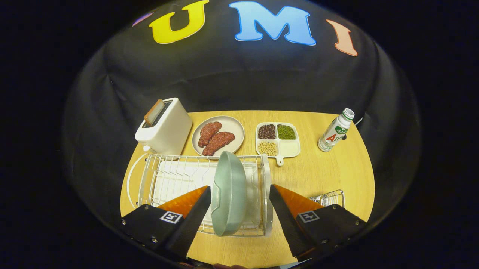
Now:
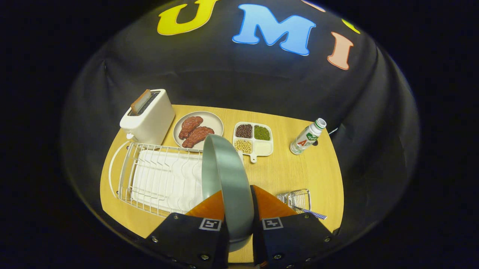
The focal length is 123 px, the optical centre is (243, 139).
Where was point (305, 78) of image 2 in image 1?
[319, 68]
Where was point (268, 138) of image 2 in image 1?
[293, 137]
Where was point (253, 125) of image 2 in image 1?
[276, 125]
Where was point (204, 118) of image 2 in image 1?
[223, 122]
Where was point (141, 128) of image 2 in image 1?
[157, 139]
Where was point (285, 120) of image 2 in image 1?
[309, 116]
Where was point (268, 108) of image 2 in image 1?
[289, 105]
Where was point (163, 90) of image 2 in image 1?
[175, 99]
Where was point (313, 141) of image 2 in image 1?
[343, 135]
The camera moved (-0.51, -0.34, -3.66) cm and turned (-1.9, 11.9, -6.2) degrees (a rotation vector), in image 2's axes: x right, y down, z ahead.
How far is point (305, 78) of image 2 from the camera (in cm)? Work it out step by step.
Same point in image 1: (319, 68)
Lens distortion: too large to triangulate
Depth by eye ≈ 49.5 cm
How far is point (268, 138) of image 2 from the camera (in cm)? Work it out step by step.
Same point in image 1: (293, 137)
Lens distortion: small
Corrected for the turn = (293, 137) rotated by (1.9, -11.9, 6.2) degrees = (265, 137)
Shift in x = 265 - 268 = -3 px, too small to triangulate
Depth by eye ≈ 48.9 cm
